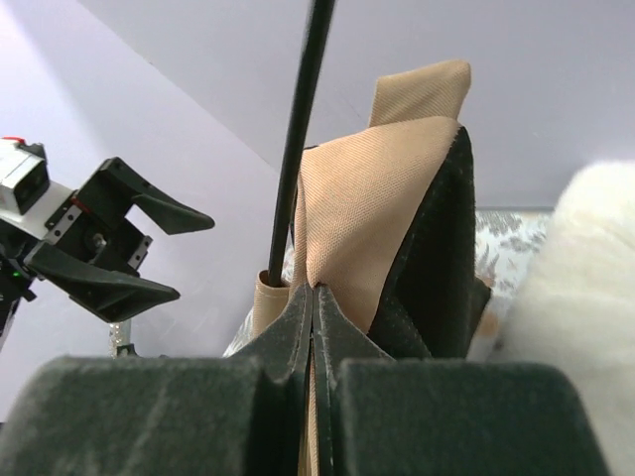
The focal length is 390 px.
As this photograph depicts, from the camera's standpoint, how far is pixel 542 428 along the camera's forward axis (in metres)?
0.03

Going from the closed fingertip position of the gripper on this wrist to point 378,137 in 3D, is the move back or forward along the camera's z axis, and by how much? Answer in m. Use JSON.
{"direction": "forward", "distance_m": 0.026}

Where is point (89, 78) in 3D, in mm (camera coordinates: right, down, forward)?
(-457, -328, 771)

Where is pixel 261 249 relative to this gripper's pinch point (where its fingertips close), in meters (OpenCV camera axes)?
(-0.145, -0.001, 0.865)

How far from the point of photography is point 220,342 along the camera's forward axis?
981 millimetres

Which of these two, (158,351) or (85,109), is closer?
(85,109)

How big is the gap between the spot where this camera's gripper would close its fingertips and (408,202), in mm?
53

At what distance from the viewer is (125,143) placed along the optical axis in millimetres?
819

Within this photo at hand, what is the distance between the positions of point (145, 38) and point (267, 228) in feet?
1.62

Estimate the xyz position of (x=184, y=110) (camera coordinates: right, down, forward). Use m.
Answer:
(-0.302, -0.297, 0.874)

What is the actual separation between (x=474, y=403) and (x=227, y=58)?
746 millimetres

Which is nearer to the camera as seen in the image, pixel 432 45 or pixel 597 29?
pixel 597 29

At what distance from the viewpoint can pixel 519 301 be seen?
1.316ft

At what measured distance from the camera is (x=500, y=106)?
457 mm

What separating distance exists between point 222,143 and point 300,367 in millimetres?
923

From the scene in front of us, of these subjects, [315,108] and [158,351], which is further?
[158,351]

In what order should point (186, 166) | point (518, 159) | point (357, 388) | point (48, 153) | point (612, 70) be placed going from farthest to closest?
point (186, 166) > point (48, 153) > point (518, 159) > point (612, 70) > point (357, 388)

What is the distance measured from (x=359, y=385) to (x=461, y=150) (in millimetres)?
164

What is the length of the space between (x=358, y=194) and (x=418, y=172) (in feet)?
0.09

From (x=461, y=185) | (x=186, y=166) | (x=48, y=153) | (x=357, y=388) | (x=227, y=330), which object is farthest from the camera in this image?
(x=227, y=330)

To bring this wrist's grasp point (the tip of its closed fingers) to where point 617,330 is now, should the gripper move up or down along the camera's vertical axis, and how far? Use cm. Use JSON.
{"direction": "down", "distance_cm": 5.6}

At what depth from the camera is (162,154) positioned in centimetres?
85.9

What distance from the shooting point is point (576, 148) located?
448mm

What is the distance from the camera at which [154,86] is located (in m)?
0.84

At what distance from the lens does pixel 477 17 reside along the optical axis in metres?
0.38

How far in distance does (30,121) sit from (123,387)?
906 millimetres

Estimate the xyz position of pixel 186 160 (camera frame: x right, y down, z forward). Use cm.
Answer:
(-30.1, -18.8, 88.8)
